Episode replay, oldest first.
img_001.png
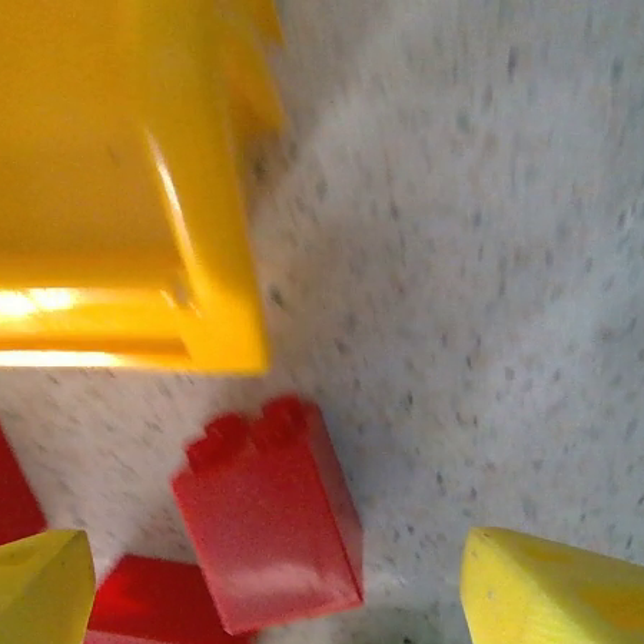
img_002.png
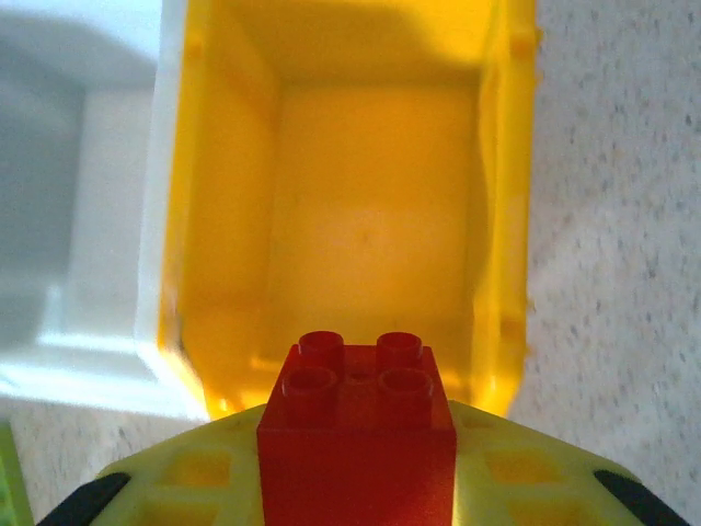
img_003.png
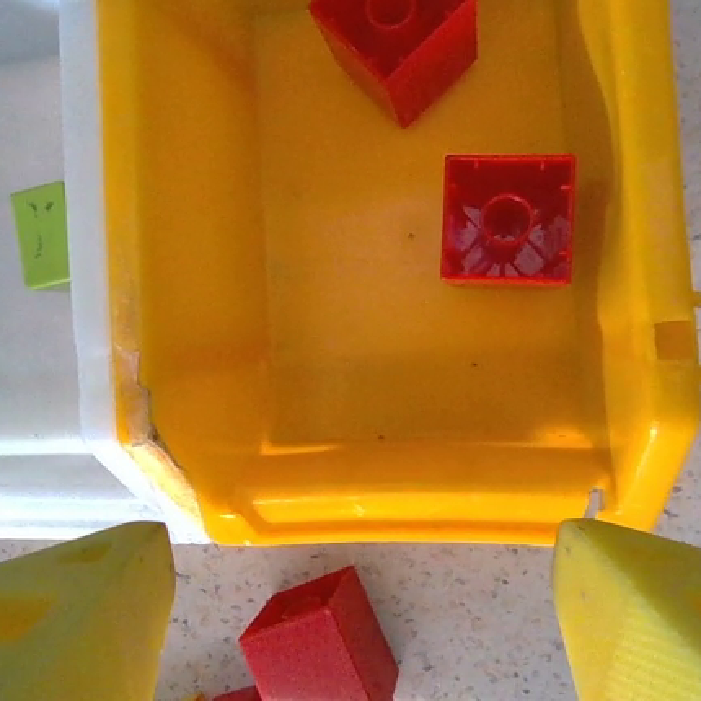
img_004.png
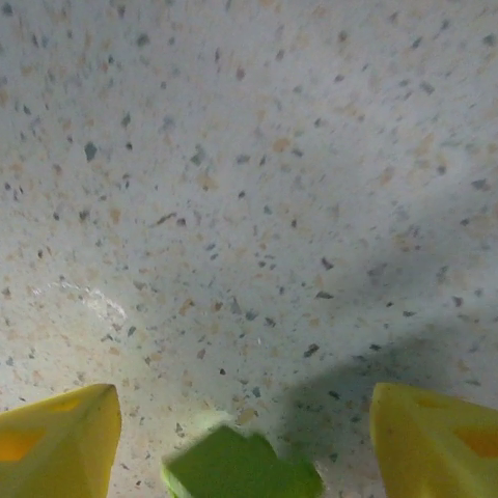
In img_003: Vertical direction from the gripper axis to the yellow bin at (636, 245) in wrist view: Up.
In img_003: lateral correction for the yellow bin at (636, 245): Right.
